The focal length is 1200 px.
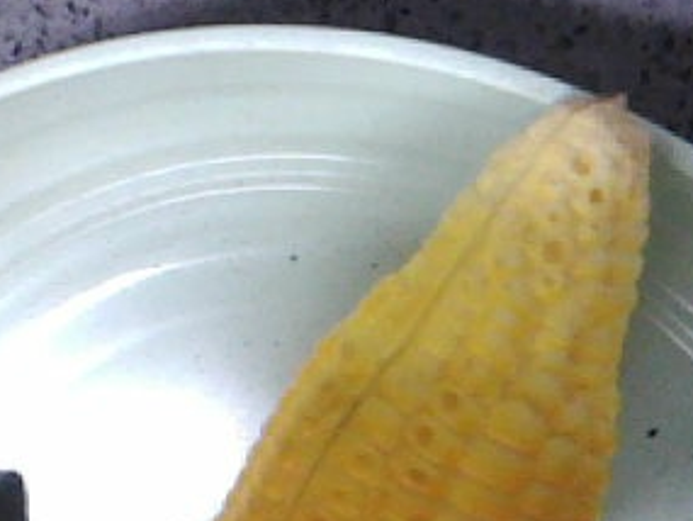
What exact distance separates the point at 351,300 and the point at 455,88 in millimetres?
37

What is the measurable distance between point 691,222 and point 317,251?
5.0cm

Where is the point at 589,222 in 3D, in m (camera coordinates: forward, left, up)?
(0.129, -0.026, 0.004)

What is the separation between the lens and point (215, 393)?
174 mm

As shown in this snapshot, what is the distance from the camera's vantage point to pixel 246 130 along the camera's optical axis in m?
0.156

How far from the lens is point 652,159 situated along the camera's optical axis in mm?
139

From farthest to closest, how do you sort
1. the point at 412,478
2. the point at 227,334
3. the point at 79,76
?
the point at 227,334 → the point at 79,76 → the point at 412,478

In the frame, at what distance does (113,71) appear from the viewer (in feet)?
0.495

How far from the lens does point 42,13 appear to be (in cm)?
17.8

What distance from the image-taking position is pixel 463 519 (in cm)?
12.6

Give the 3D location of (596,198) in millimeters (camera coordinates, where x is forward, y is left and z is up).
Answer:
(130, -27, 7)

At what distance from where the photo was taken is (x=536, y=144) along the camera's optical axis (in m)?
0.136

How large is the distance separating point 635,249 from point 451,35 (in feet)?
0.169

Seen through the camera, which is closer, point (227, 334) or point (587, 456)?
point (587, 456)

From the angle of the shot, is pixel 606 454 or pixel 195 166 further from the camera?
pixel 195 166

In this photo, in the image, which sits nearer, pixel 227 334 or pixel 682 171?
pixel 682 171

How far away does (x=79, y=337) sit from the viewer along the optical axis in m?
0.174

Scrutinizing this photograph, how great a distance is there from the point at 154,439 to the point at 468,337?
2.52 inches

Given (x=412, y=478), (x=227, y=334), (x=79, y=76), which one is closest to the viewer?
(x=412, y=478)

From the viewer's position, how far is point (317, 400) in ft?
0.450

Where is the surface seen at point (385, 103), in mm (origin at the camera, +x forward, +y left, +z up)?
(149, -5, 19)
